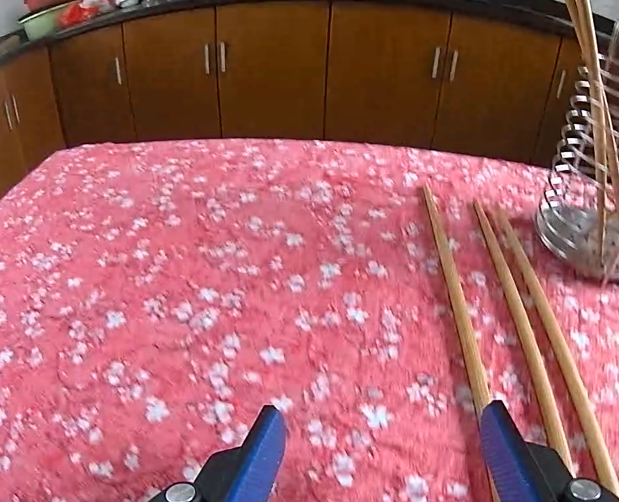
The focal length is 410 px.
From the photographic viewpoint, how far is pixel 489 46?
1103mm

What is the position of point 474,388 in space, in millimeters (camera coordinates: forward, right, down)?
(156, 69, 58)

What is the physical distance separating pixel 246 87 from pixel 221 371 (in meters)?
1.316

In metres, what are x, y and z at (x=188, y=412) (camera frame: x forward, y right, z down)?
(0.155, -0.052, 0.064)

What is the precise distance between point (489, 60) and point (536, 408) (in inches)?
50.75

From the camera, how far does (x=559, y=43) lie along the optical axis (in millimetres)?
1033

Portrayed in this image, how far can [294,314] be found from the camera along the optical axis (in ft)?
0.650

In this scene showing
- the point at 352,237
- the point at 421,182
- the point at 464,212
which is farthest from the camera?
the point at 421,182

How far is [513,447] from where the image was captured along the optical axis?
0.080m

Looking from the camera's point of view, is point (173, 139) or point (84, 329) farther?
point (173, 139)

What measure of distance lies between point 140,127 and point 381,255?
1.496 m

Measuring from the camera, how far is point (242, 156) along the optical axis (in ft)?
1.131

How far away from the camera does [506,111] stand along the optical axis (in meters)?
1.227

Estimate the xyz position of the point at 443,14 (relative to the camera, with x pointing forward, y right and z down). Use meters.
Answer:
(1.074, 0.372, -0.752)

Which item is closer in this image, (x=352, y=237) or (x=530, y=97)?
(x=352, y=237)

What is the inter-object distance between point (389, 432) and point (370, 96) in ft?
4.240

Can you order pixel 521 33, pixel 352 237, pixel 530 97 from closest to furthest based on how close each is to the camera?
pixel 352 237 < pixel 521 33 < pixel 530 97

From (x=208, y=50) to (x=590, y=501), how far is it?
1.464 meters

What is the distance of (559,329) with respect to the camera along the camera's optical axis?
176 mm

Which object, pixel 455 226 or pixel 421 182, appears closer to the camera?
pixel 455 226

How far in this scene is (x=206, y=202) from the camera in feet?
0.942

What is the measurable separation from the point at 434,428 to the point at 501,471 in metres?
0.064

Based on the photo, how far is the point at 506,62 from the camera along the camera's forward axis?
1.123 metres
